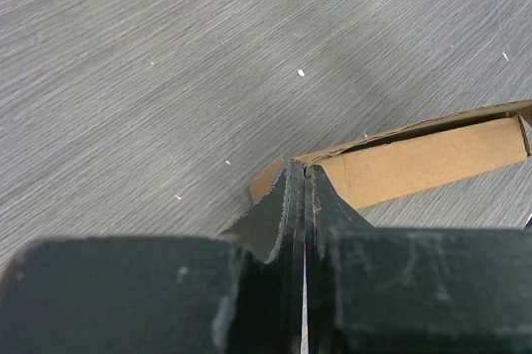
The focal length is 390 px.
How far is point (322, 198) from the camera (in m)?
0.105
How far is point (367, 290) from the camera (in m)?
0.032
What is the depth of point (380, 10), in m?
0.308
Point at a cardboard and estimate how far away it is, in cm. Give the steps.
Location: (381, 168)
Edges: (417, 123), (435, 186)
Span in the image = √((435 - 417)² + (186 - 123)²) = 66 px
Actual span ≈ 3.0 cm
Depth = focal length · actual span / span in the image = 390 · 3.0 / 66 = 17.7 cm
